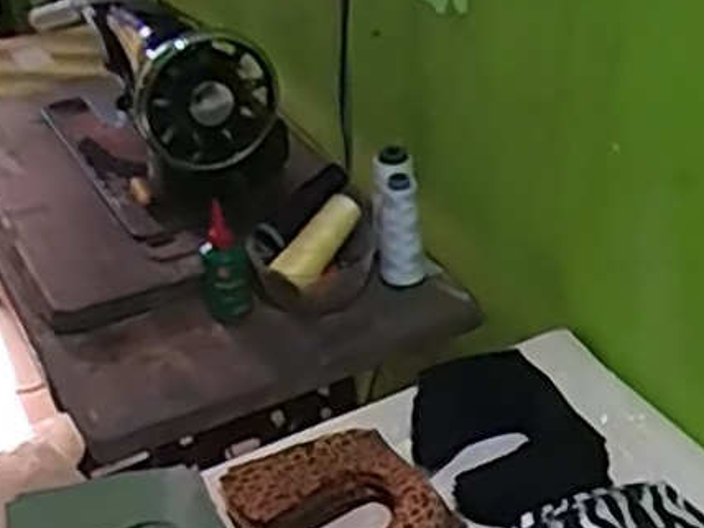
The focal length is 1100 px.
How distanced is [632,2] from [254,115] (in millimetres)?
460

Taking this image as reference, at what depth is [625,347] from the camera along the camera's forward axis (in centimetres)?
98.2

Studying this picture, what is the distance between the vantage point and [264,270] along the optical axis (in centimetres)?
106.3

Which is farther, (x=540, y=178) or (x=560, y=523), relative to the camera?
(x=540, y=178)

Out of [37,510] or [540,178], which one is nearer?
[37,510]

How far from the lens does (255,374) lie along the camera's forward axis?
3.463 feet

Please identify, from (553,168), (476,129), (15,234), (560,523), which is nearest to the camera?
(560,523)

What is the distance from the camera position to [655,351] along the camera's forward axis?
37.04 inches

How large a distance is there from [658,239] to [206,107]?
1.615 feet

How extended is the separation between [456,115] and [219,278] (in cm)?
31.1

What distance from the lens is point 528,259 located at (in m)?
1.090

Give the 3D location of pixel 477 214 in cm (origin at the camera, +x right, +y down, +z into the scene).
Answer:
(13.3, -5.2, 115.4)

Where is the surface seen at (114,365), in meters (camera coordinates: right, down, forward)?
(-0.220, 0.096, 1.051)

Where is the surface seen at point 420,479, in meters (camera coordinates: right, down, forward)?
(0.052, 0.165, 0.832)

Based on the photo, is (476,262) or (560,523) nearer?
(560,523)

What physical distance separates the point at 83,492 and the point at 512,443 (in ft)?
1.095

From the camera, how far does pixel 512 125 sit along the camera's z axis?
1.094m

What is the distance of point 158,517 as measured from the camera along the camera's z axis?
782 millimetres

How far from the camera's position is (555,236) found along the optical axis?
1.045 metres

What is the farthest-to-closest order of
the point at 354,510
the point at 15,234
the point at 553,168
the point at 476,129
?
the point at 15,234, the point at 476,129, the point at 553,168, the point at 354,510

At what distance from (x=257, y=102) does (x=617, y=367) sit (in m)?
0.457

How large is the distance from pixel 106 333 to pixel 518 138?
447 mm

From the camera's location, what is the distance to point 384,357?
1077 millimetres
